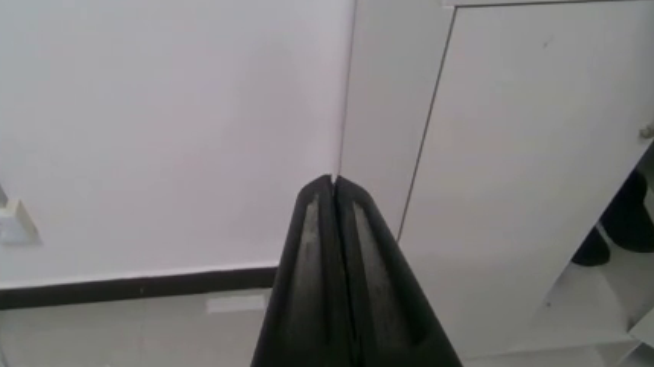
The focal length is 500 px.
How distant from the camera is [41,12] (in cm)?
50.8

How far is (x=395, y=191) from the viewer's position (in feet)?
1.550

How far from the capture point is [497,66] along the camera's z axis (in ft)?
1.191

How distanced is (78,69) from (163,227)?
0.921 ft

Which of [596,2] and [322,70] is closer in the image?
[596,2]

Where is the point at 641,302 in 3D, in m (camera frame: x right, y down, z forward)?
(0.453, 0.173, 0.738)

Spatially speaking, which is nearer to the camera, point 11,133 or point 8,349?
point 11,133

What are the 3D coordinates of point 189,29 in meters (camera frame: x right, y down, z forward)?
(-0.155, -0.171, 0.556)

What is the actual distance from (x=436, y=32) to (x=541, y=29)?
0.240 ft

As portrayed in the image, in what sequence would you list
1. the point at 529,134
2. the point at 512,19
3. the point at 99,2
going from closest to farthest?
the point at 512,19 → the point at 529,134 → the point at 99,2

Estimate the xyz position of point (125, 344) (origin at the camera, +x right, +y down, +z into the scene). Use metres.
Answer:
(-0.339, 0.272, 0.795)

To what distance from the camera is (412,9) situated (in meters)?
0.382

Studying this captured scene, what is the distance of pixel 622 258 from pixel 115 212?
76.0 centimetres

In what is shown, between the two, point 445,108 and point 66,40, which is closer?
point 445,108

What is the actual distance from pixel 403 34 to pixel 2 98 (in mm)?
466

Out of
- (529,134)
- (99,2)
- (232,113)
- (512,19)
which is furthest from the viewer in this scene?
(232,113)

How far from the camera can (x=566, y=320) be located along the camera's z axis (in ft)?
2.582

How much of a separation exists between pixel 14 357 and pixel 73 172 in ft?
1.193

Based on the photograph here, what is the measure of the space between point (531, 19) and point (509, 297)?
0.383 metres

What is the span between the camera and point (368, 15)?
1.676 ft

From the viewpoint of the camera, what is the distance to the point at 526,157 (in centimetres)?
43.7

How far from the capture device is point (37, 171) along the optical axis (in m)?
0.635

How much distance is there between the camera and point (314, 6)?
565 mm
